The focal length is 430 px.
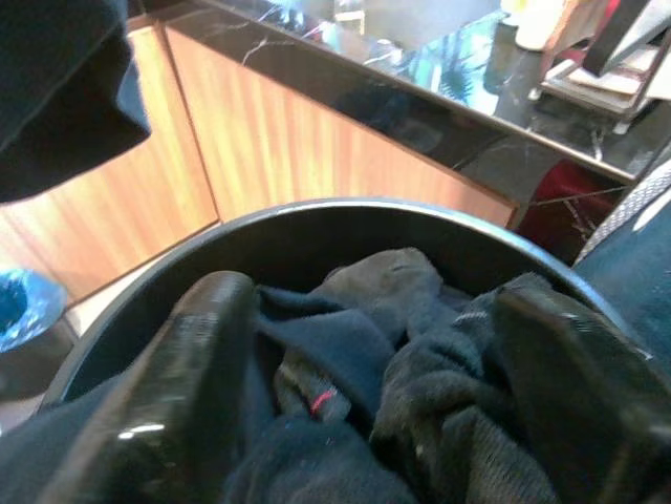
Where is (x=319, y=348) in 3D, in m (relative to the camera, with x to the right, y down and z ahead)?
(-0.009, 0.050, 0.224)

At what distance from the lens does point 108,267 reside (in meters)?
1.183

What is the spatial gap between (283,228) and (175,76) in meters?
0.914

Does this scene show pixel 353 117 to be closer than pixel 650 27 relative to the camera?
No

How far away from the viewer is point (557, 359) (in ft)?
0.250

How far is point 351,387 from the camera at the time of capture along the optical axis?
0.211 meters

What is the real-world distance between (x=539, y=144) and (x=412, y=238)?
0.244 metres

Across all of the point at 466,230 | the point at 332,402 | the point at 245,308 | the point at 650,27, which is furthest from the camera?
the point at 650,27

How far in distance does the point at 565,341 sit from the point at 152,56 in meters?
1.133

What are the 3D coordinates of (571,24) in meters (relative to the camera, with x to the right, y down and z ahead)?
(0.241, -0.234, 0.428)

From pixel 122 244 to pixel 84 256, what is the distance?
0.097 meters

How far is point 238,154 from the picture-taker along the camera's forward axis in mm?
986

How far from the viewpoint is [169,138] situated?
1096mm

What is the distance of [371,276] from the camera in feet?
1.012

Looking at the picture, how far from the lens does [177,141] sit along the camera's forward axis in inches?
43.68

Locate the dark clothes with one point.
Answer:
(398, 347)

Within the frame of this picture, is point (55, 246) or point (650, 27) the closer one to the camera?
point (650, 27)

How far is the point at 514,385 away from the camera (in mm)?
94
